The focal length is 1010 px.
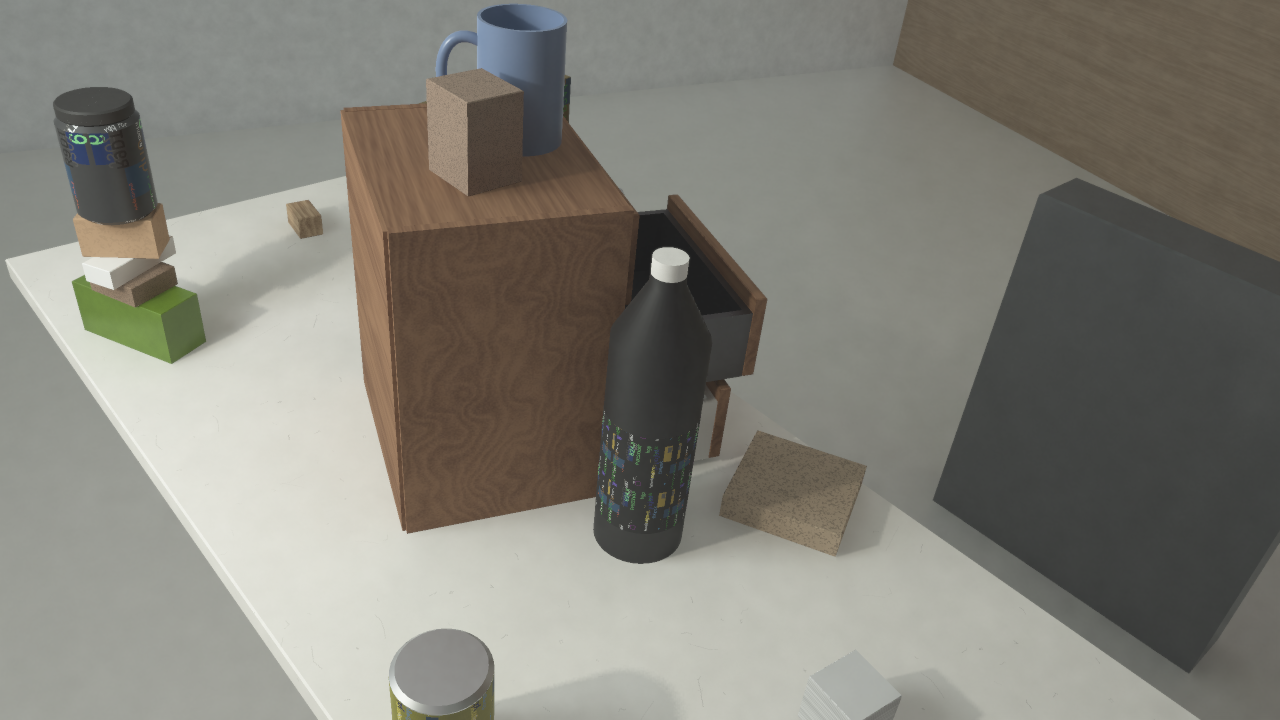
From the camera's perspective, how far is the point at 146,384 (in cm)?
111.5

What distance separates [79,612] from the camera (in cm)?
195.8

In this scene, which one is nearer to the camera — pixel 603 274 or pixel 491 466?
pixel 603 274

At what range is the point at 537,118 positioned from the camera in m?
0.901

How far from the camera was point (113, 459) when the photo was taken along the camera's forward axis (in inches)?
90.92

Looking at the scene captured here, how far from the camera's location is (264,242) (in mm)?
1385

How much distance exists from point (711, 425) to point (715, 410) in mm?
20

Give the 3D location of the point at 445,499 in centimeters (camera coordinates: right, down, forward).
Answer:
(-18.5, 13.3, 96.0)

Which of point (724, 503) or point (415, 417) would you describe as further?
point (724, 503)

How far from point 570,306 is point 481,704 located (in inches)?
13.40

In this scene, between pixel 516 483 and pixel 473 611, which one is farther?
pixel 516 483

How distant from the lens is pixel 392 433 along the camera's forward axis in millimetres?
929

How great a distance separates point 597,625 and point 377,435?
1.118 feet

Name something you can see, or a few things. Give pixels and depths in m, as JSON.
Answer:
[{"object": "block", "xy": [304, 219], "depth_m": 1.388}, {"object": "box", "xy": [124, 237], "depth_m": 1.092}]

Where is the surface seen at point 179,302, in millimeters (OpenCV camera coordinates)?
(-516, -64, 1131)

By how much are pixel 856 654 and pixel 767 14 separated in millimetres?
4208

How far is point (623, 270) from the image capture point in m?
0.881

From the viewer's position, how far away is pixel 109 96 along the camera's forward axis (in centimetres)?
103.3
